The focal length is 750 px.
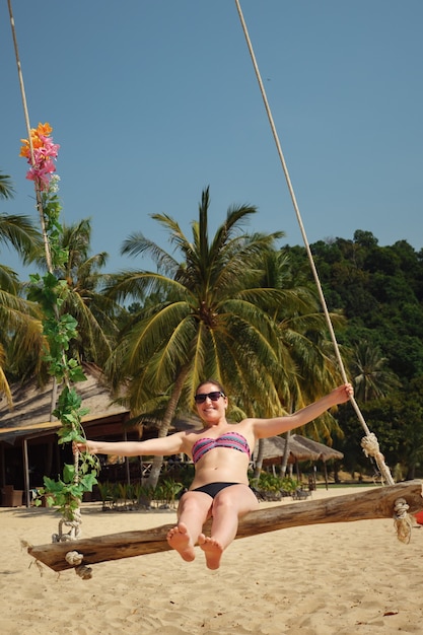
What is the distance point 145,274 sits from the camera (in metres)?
17.1

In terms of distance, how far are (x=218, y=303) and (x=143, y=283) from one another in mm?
1773

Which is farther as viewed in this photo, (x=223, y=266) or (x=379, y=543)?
(x=223, y=266)

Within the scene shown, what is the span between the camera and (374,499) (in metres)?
3.44

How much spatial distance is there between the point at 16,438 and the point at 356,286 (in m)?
36.4

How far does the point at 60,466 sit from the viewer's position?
22.3m

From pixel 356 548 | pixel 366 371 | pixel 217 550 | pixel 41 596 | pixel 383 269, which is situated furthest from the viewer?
pixel 383 269

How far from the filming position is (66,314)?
14.1ft

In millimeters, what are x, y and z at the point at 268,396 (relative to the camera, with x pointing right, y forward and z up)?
(1285, 17078, -1779)

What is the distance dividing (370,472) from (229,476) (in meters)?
36.2

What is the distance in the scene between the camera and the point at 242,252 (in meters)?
17.4

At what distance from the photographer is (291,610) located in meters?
5.67

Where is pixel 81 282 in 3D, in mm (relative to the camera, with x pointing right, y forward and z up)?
(-4548, 26438, 1226)

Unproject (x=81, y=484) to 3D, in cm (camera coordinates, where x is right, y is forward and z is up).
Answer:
(-72, 417, -92)

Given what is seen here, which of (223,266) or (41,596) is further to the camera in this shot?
(223,266)

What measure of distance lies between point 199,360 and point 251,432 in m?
12.5

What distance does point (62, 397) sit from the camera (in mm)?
4148

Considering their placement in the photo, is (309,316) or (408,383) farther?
(408,383)

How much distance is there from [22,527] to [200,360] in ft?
17.5

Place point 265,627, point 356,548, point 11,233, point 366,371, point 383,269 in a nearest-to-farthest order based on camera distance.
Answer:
1. point 265,627
2. point 356,548
3. point 11,233
4. point 366,371
5. point 383,269

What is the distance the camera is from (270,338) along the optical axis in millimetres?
16953

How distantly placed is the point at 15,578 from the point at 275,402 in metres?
10.8

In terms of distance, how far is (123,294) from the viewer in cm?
1733
